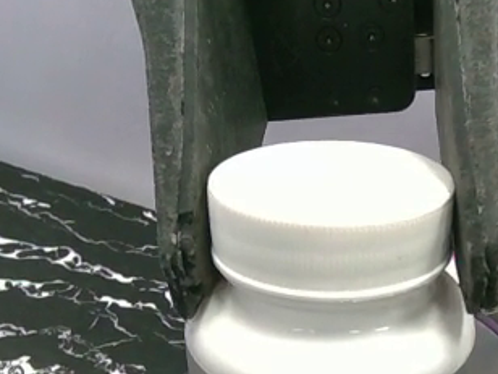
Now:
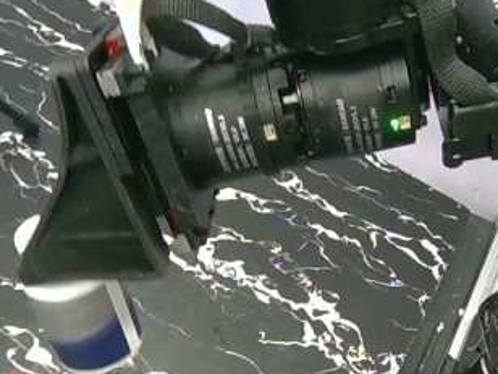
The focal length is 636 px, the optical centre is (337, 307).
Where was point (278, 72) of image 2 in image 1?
moved
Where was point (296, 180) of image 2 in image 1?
[73, 254]
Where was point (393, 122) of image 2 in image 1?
moved
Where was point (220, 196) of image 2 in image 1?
out of view
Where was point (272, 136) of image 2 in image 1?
moved
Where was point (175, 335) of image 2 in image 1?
out of view
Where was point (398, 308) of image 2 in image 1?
hidden
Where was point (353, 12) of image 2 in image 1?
moved
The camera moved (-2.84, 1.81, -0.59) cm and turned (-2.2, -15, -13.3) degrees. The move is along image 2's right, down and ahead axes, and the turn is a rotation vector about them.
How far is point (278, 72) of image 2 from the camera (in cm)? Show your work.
Same point in image 1: it moved, so can't triangulate
Depth ≈ 26.1 cm
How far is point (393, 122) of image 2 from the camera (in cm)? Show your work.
Same point in image 1: it moved, so can't triangulate
Depth ≈ 26.9 cm
